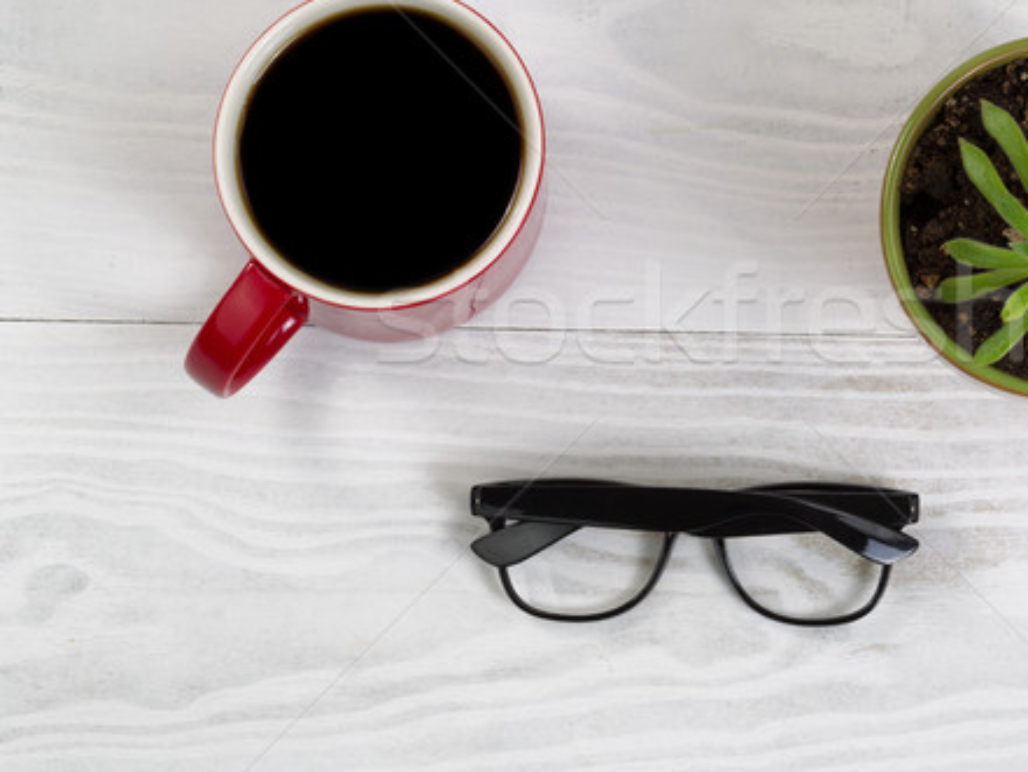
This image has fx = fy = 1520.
[INFO] max dimension of the eyeglasses: 14.0 cm
[INFO] the red coffee mug grip opening: 8.8 cm
[INFO] depth at the green flower pot: 42.6 cm
